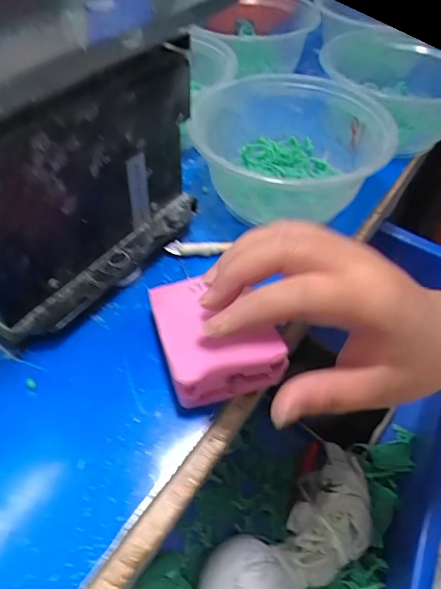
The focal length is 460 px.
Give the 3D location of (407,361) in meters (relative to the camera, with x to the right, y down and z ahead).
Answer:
(0.082, 0.029, 0.200)

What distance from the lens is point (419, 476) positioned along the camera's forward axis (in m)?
0.353

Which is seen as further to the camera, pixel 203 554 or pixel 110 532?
pixel 203 554

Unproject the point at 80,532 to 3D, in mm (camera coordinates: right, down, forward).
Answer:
(-61, 103, 198)

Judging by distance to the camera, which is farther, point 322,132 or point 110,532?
point 322,132

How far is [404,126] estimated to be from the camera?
38.2 cm

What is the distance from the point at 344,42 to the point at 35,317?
0.345 metres

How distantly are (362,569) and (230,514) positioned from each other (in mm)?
97

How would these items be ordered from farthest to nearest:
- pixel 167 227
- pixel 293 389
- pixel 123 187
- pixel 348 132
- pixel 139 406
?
pixel 348 132 > pixel 167 227 > pixel 123 187 > pixel 139 406 > pixel 293 389

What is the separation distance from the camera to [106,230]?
279 millimetres

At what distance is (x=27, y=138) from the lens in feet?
0.639

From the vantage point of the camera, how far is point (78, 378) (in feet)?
0.809

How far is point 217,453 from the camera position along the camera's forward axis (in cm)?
22.9

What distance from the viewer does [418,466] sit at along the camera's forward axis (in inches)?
13.99

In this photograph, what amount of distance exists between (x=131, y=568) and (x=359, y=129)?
0.311 metres

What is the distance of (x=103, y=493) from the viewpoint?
208 millimetres

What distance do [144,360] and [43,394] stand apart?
55mm

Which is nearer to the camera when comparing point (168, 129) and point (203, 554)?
point (168, 129)

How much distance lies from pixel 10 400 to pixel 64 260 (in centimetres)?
7.9

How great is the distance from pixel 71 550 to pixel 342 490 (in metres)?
0.198

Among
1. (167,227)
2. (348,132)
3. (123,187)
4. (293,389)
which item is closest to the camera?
(293,389)

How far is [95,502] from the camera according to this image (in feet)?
0.675

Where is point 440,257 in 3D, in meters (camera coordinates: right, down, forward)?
(0.196, -0.033, 0.409)
